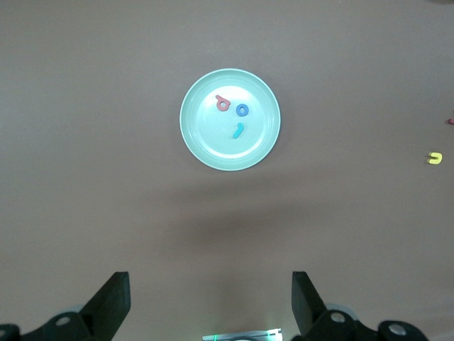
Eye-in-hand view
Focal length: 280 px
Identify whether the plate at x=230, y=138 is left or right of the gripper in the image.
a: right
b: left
a: right
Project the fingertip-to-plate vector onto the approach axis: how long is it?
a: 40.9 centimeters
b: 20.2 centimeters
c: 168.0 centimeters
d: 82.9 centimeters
a: 40.9 centimeters
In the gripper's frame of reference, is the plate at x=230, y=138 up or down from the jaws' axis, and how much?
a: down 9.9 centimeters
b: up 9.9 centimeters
b: up 9.9 centimeters
